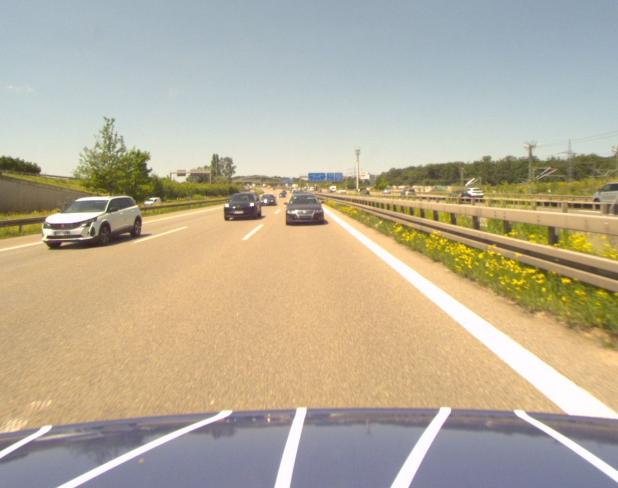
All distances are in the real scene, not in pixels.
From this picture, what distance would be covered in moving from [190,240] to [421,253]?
28.8ft

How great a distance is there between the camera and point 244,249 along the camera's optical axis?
41.7 feet

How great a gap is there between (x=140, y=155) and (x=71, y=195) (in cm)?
2497

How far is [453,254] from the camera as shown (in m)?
8.81

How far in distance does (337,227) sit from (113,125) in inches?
1371

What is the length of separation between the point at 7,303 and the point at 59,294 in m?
0.75

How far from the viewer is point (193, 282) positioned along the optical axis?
26.7 ft

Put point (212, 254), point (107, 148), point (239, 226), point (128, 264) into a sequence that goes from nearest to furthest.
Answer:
1. point (128, 264)
2. point (212, 254)
3. point (239, 226)
4. point (107, 148)

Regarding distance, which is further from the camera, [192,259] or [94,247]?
[94,247]

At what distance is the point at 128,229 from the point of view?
15.7 m

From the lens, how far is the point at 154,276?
347 inches

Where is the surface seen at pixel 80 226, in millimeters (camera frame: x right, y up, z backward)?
(-7189, 582, -13154)

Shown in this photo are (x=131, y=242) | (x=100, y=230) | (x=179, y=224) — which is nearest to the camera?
(x=100, y=230)

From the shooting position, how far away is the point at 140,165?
175 feet

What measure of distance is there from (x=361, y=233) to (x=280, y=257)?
5864mm

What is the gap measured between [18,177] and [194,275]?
66.9m

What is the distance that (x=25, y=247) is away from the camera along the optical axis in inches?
591

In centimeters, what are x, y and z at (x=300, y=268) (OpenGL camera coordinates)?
(-22, -50, -929)

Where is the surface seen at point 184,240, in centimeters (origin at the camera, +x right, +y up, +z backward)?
(-466, 17, -1563)

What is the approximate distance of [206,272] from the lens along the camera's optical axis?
915cm

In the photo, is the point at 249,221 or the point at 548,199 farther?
the point at 548,199

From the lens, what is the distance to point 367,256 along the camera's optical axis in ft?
35.4

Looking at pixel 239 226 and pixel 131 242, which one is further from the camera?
pixel 239 226
